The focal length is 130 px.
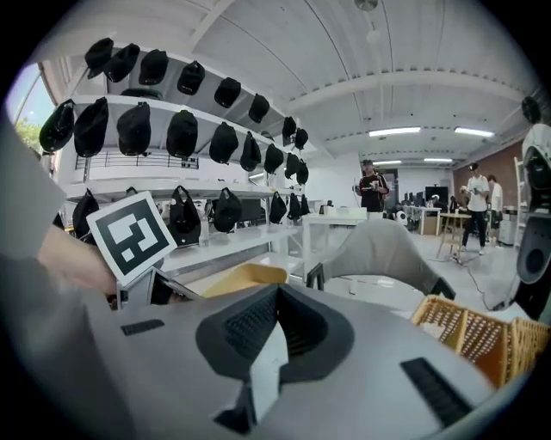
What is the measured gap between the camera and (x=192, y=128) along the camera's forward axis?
1.482ft

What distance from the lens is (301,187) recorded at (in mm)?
1461

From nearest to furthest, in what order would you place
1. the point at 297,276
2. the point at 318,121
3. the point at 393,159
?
1. the point at 297,276
2. the point at 318,121
3. the point at 393,159

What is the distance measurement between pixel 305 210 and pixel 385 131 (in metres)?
2.743

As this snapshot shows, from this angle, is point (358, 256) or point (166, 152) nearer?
point (358, 256)

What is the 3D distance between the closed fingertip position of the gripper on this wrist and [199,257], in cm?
64.7

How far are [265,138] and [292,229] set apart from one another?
0.894 metres

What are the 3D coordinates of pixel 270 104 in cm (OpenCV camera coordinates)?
(-6.9, -109.0, 97.9)

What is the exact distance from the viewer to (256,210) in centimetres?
175.7

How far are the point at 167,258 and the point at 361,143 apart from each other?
16.225 ft

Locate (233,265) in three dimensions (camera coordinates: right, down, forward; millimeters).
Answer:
(-535, 540, 1481)

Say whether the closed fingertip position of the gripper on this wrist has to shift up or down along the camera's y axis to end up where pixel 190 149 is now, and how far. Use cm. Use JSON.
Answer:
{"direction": "up", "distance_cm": 40.7}

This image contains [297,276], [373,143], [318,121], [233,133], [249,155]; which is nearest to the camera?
[233,133]

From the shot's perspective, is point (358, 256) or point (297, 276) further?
point (297, 276)

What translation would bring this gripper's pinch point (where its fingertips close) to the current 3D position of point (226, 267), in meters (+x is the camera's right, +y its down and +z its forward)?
(-0.585, 0.493, 1.293)

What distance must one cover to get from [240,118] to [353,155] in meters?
4.375

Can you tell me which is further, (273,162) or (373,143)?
(373,143)

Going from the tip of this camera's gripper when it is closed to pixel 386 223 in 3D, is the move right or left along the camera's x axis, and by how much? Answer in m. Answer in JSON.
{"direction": "right", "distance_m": 0.529}

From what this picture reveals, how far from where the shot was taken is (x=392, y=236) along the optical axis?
0.485 metres

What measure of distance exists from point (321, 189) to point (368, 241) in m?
4.622

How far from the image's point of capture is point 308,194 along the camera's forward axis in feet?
16.451

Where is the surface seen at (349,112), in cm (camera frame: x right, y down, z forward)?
(150.4, -227.8, 204.8)

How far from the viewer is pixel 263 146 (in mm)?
1030

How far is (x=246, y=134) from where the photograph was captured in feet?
2.640

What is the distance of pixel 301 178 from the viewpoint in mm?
1369

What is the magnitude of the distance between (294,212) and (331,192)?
3.973 meters

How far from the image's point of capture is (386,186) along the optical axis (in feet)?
5.545
